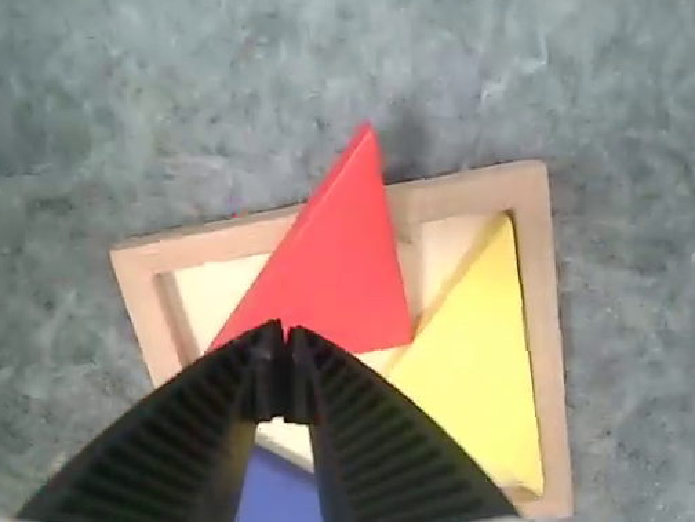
Between the red triangle at <335, 261> and the spot at pixel <476, 373>, the lens is nearest to the red triangle at <335, 261>.
The camera sees the yellow triangle at <473, 372> at a depth of 193 mm.
Of the square wooden tray at <535, 325> and the spot at pixel <225, 485>, the more remote from the camera is the square wooden tray at <535, 325>.
